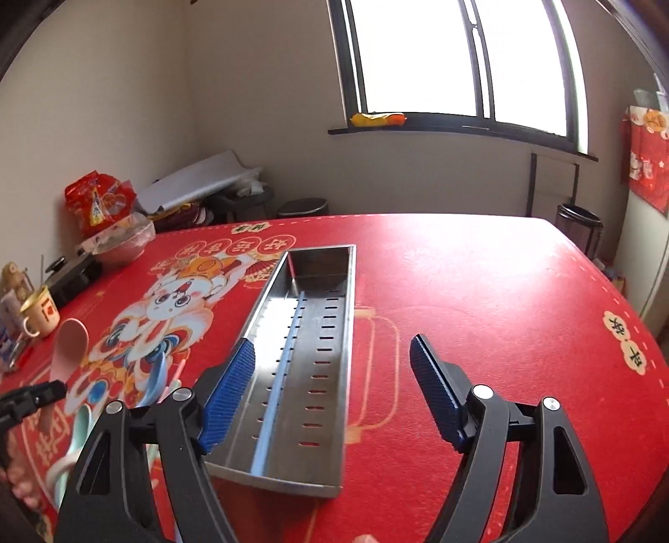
closer to viewer the spot at (208,145) vs the spot at (294,65)	The spot at (294,65).
farther object (the spot at (509,225) | the spot at (287,176))	The spot at (287,176).
which nearer the spot at (518,110) or the spot at (382,390)	The spot at (382,390).
the spot at (130,352) depth from viewpoint	252mm.
the spot at (382,390)–the spot at (130,352) distance	306mm.
